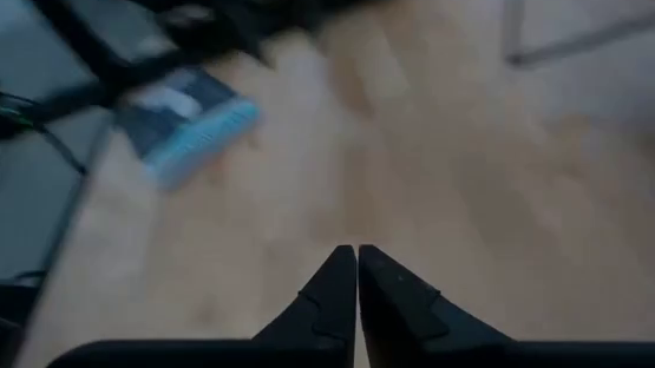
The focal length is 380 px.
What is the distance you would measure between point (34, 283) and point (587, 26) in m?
0.637

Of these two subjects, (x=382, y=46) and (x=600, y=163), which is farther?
(x=382, y=46)

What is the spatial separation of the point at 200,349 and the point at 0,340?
431 millimetres

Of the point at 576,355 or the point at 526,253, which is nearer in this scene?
the point at 576,355

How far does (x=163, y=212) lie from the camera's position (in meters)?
0.412

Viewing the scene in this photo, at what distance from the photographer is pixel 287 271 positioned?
316mm

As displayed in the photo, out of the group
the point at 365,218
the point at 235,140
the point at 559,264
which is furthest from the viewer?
the point at 235,140

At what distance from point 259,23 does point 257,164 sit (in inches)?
5.96

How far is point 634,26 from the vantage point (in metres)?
0.375

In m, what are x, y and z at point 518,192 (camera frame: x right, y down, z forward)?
(0.148, 0.007, 0.298)

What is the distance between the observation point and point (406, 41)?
1.567 ft

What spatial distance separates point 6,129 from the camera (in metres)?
0.658

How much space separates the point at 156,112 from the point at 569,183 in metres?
0.503

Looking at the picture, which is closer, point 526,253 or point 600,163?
point 526,253

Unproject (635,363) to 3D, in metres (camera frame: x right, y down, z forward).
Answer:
(0.028, 0.016, 0.035)

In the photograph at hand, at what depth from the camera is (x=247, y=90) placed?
1.707 ft

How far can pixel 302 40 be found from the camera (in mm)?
562

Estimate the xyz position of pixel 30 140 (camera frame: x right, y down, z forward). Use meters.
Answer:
(-0.518, -0.075, 0.651)

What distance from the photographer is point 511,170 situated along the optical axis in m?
0.313

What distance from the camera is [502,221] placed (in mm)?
288

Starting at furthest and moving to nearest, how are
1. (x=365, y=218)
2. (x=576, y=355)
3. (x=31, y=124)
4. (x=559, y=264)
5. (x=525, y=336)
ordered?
1. (x=31, y=124)
2. (x=365, y=218)
3. (x=559, y=264)
4. (x=525, y=336)
5. (x=576, y=355)

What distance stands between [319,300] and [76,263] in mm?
432

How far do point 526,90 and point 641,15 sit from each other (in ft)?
0.467
